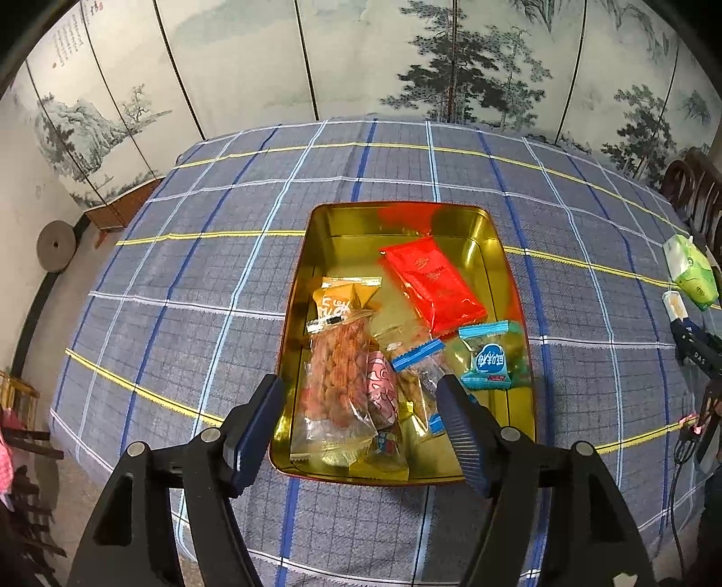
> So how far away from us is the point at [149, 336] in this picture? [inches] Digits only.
10.1
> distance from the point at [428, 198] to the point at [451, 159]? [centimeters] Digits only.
11.9
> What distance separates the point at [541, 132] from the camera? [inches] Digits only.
29.8
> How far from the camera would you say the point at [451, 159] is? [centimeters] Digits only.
37.4
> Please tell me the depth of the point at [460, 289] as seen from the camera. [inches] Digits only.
9.3
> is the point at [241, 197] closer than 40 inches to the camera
yep
